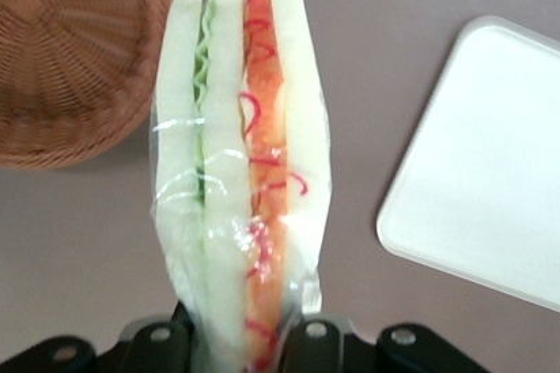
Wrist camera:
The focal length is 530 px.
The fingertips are 38.1 centimetres off the table.
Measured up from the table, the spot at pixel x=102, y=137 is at 5.3 centimetres.
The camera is 52.9 centimetres above the table.
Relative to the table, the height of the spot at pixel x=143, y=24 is 1.9 centimetres.
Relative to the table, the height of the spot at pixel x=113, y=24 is 1.7 centimetres.
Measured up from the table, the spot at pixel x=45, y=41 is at 1.6 centimetres.
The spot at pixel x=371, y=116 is 0.0 centimetres above the table.
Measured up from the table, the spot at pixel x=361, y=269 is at 0.0 centimetres.
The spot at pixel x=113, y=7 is 1.7 centimetres above the table.
